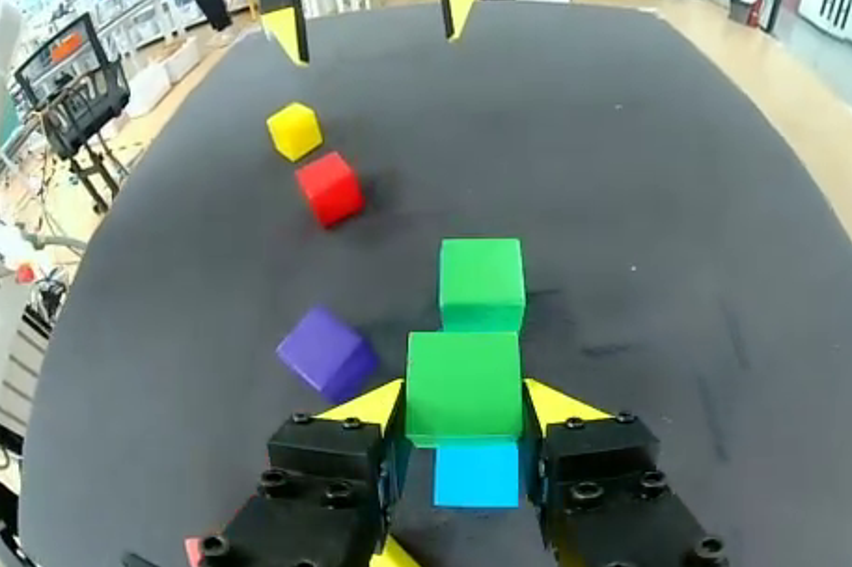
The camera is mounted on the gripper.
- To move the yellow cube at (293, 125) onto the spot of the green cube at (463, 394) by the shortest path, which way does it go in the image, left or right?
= right
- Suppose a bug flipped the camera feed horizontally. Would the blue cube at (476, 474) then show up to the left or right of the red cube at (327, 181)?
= left
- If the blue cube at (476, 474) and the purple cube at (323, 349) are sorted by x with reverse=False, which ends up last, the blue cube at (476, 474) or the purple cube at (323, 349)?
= the blue cube
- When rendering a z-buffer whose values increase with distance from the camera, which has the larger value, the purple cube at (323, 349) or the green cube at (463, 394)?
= the purple cube
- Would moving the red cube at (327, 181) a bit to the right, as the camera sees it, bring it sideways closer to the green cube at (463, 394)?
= yes
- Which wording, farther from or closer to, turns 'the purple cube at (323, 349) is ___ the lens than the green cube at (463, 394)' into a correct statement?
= farther from
